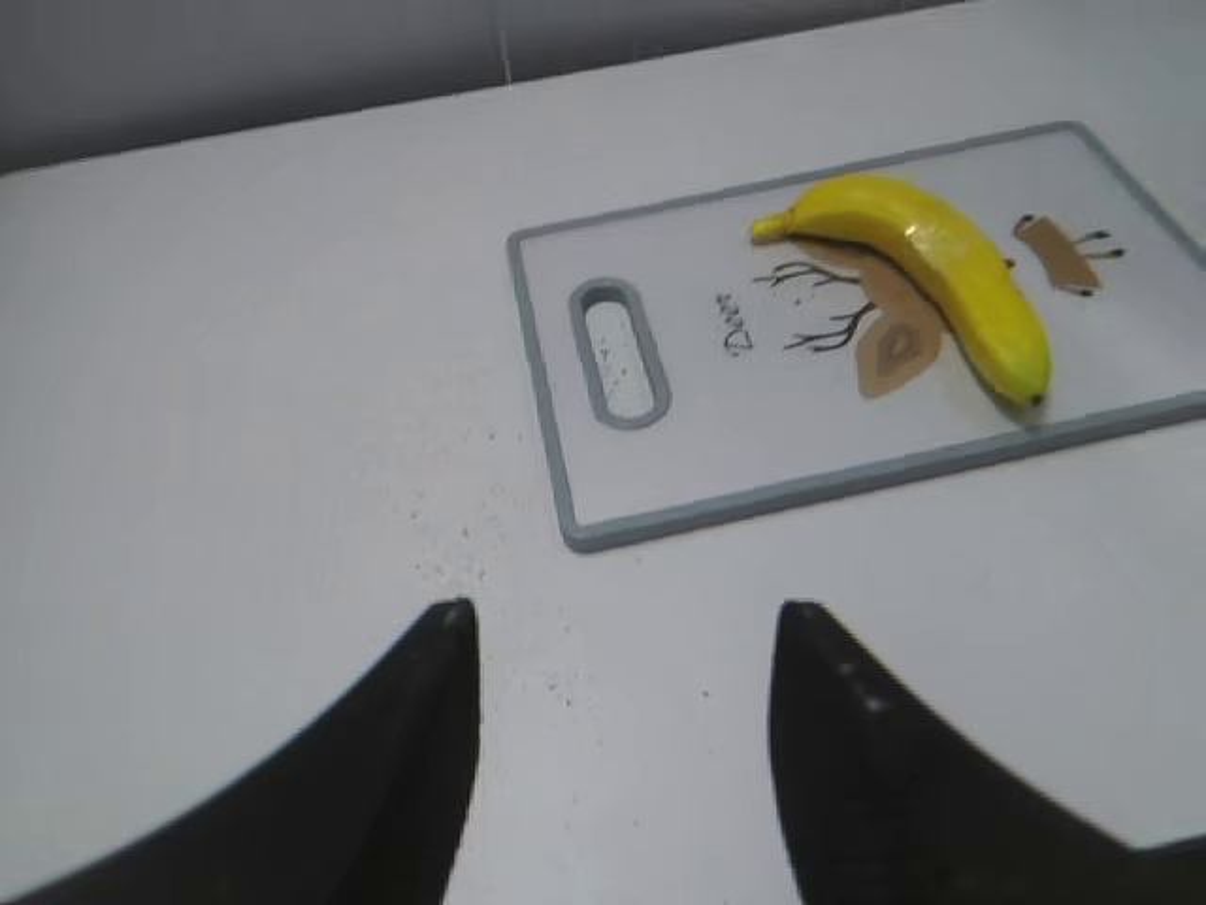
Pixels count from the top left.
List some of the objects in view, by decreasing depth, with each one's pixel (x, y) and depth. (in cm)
- yellow banana: [935, 244]; 45.8 cm
- white cutting board: [669, 394]; 45.3 cm

